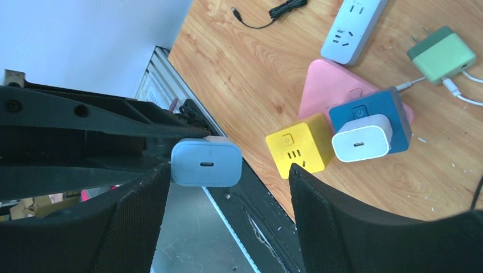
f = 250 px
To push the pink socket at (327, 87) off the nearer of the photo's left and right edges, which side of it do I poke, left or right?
left
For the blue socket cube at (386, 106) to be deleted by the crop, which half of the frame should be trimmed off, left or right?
right
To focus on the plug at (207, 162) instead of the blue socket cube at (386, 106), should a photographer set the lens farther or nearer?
nearer
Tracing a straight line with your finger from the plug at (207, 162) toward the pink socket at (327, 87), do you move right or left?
right
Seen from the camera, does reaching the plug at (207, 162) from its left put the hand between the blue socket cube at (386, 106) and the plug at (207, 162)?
no
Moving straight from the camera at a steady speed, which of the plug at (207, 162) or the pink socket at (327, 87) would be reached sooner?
the plug
